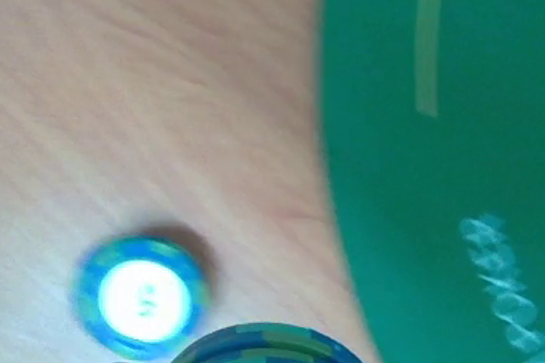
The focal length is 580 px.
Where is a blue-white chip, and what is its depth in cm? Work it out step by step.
Location: (141, 289)
Opposite edges: (85, 261), (193, 326)
Size in pixels = √((193 - 85)² + (326 - 261)²) = 126 px
True size ≈ 4.2 cm
Depth = focal length · true size / size in pixels = 580 · 4.2 / 126 = 19.3 cm
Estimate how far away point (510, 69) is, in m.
0.19
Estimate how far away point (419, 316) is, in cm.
19.6
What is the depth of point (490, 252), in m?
0.19
